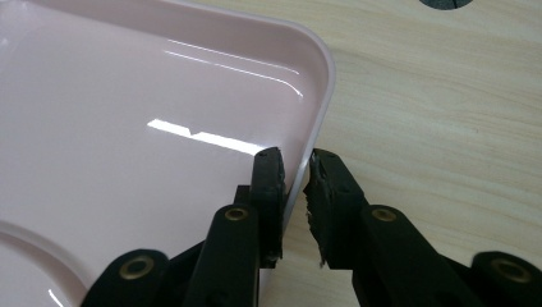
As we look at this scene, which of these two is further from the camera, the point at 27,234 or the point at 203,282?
the point at 27,234

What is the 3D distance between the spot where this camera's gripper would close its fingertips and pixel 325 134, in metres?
0.096

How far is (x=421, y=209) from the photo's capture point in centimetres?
18.4

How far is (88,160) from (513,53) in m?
0.303

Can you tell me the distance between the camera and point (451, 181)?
0.600 ft

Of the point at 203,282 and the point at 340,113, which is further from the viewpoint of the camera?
the point at 340,113

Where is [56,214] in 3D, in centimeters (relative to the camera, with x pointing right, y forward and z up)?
(-14.9, 19.3, -4.2)

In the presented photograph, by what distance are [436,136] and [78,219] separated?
25.3cm

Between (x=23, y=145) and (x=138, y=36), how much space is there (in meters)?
0.117

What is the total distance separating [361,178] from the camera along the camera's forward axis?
0.193 metres

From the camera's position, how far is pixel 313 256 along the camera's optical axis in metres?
0.191

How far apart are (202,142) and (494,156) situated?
0.194 meters

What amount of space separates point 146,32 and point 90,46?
0.047 meters

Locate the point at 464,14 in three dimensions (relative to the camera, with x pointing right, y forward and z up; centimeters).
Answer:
(13.8, 19.5, 9.9)

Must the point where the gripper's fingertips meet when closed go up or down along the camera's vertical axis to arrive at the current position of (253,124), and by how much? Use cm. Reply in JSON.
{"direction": "up", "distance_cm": 2.8}

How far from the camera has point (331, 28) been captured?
20.9 centimetres

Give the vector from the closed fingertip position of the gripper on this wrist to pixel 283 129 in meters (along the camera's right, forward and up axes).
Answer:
(0.000, 0.070, 0.024)

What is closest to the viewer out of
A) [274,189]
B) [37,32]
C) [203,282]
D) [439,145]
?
[203,282]

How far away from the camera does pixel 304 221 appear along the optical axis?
7.67 inches

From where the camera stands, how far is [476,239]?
6.94 inches

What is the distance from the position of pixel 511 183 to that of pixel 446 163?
0.131ft

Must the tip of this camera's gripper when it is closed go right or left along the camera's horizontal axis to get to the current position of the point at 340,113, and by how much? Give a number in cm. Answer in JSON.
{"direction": "right", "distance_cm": 4.2}

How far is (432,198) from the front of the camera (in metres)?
0.183

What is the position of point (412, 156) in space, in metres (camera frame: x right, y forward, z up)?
(0.097, 0.189, -0.002)

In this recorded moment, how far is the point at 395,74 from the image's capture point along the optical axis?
197mm

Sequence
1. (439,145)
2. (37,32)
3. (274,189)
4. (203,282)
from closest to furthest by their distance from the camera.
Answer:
(203,282), (274,189), (439,145), (37,32)
